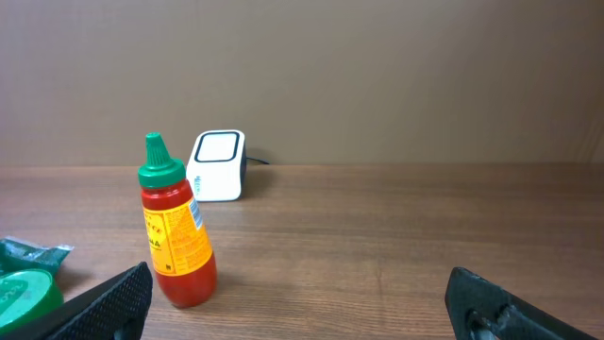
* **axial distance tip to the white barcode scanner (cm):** 40.1
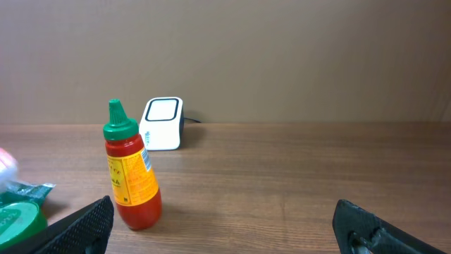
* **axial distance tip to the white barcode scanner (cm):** 40.0
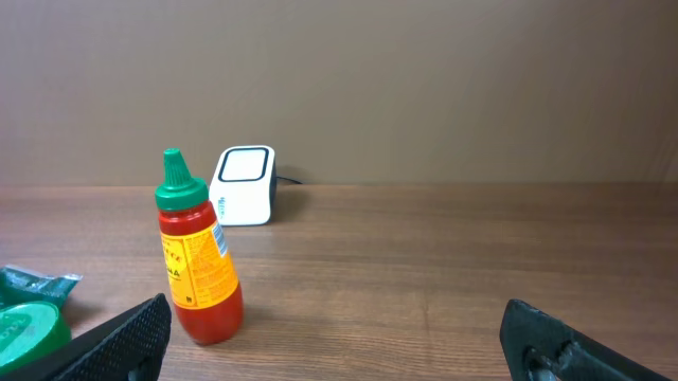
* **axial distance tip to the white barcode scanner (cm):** 40.1
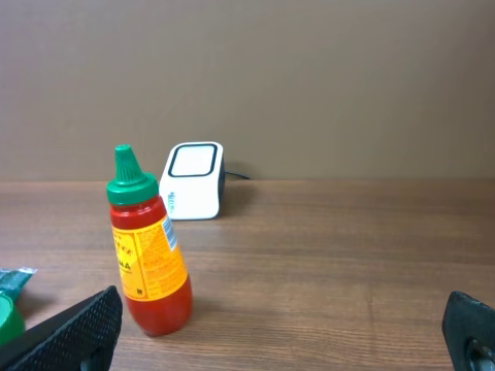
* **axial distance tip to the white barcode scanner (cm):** 40.1
